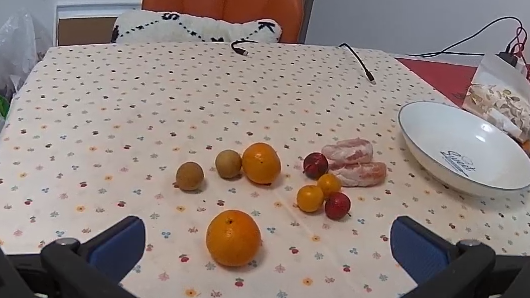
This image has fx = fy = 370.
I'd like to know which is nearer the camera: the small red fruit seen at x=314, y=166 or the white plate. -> Going with the small red fruit.
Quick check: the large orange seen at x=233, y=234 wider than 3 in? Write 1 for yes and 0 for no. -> 0
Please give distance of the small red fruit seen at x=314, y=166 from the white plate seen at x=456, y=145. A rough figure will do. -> My estimate is 10 in.
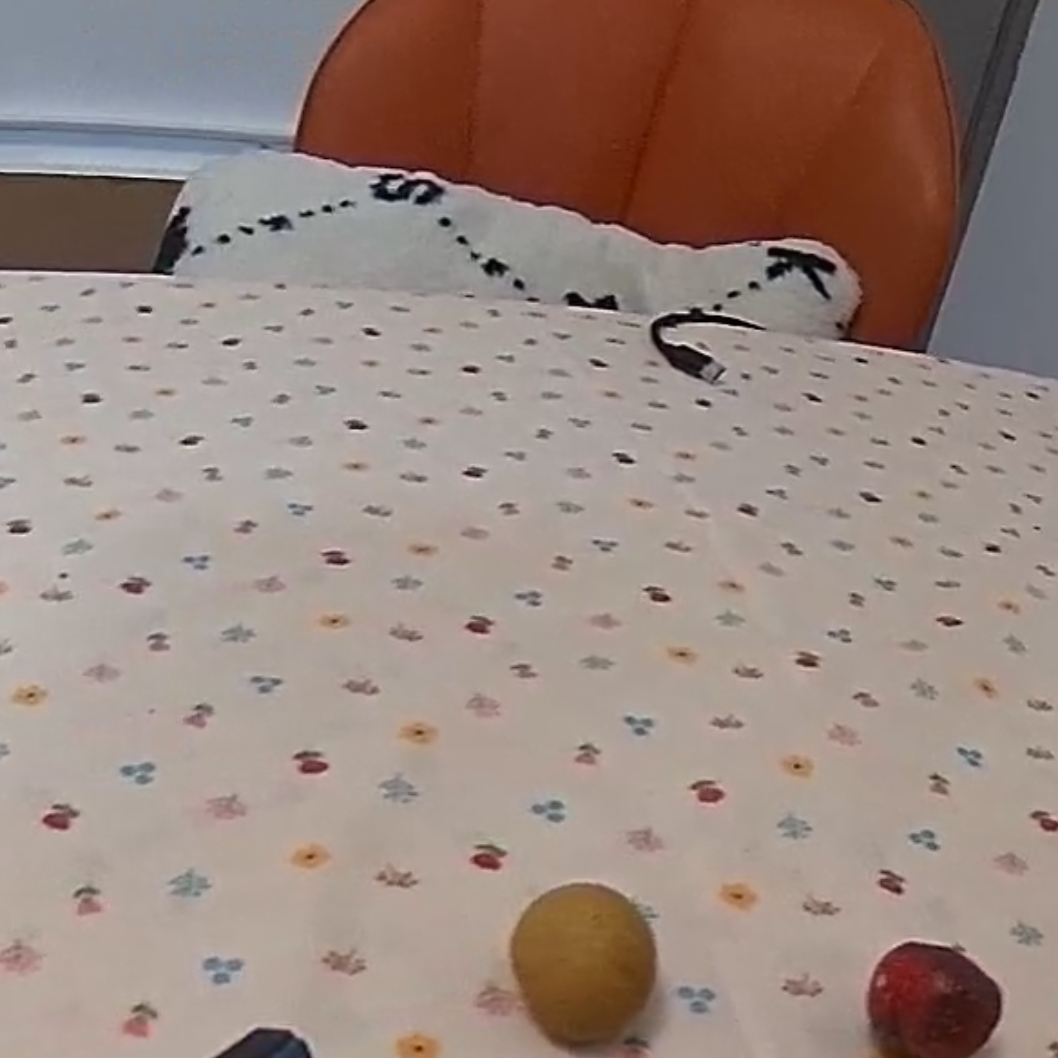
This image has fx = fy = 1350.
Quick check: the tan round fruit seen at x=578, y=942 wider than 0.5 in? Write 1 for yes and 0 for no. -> 1
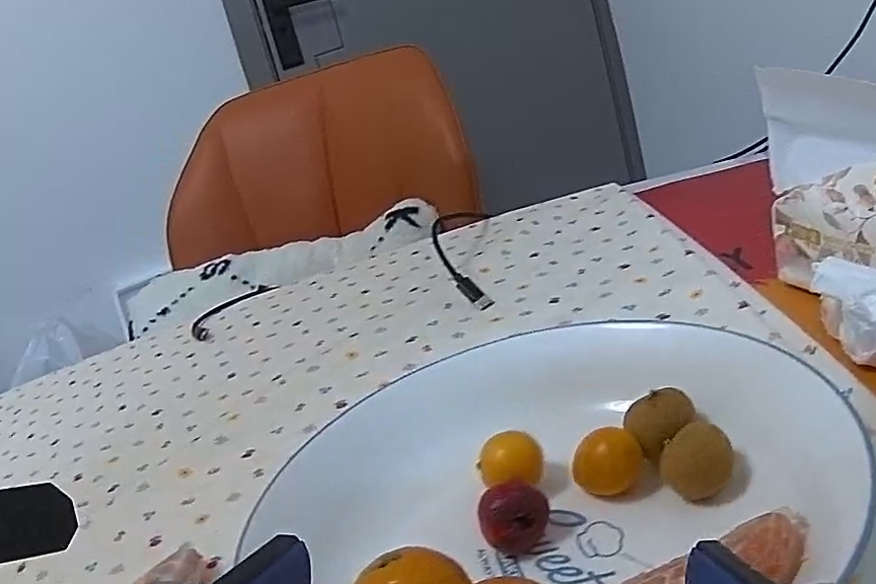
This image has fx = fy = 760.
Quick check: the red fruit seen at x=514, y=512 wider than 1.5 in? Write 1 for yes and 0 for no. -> 0
